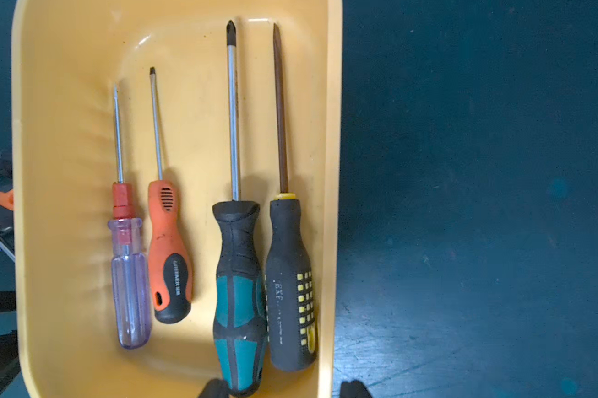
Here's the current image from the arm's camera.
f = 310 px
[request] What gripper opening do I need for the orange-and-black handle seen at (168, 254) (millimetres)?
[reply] About 24 millimetres.
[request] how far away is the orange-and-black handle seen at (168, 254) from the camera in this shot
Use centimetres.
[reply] 19.6 centimetres.
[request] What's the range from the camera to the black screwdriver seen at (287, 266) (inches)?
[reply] The camera is 7.0 inches from the black screwdriver seen at (287, 266).
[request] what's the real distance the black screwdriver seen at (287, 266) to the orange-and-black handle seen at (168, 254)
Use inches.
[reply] I get 3.0 inches.
